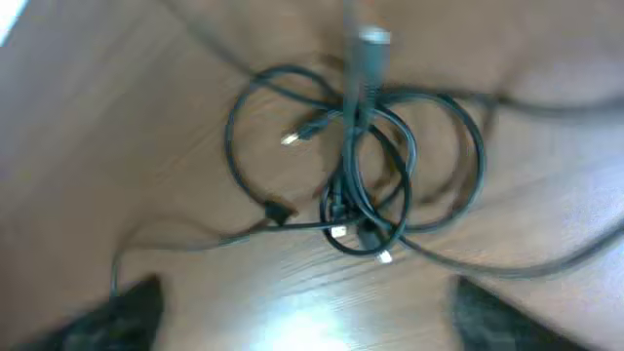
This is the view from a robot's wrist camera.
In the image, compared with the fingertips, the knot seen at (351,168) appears higher.
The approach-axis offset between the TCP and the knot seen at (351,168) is 15.7 centimeters.
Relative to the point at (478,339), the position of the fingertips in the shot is higher.
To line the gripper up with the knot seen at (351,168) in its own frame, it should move 3.2 centimeters right and 2.7 centimeters down.
